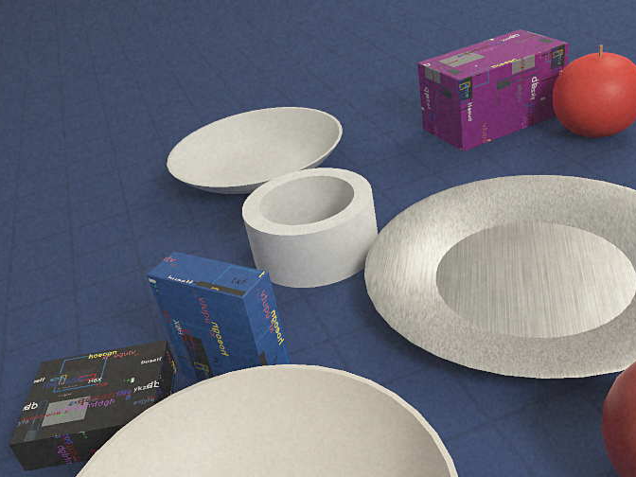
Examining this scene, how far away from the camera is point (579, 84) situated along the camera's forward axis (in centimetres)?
60.2

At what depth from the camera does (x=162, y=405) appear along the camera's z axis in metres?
0.364

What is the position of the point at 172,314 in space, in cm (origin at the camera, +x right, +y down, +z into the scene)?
(-9.0, 4.7, 42.0)

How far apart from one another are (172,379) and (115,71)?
769mm

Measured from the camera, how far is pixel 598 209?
520mm

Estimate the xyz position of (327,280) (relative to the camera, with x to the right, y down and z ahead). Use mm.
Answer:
(8, 32, 513)

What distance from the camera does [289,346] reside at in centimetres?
46.3

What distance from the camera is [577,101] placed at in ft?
1.985

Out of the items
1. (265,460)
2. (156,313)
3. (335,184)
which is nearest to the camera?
(265,460)

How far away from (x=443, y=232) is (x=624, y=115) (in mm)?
213

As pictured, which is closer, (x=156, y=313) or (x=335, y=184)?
(x=156, y=313)

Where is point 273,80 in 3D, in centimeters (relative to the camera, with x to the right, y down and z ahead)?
(-6.0, -21.5, 92.6)

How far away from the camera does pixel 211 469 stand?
1.204 ft

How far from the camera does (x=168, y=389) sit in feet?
1.429

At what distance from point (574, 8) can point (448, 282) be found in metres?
0.669

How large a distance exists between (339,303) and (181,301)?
0.131 meters

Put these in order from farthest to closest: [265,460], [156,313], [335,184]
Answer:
1. [335,184]
2. [156,313]
3. [265,460]

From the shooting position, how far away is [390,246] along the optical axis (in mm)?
516

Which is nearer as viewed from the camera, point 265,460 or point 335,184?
point 265,460

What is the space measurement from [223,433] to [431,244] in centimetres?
22.8

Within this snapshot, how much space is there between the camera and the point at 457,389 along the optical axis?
0.406m

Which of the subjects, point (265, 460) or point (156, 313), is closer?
point (265, 460)

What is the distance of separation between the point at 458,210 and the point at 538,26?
50.8 cm
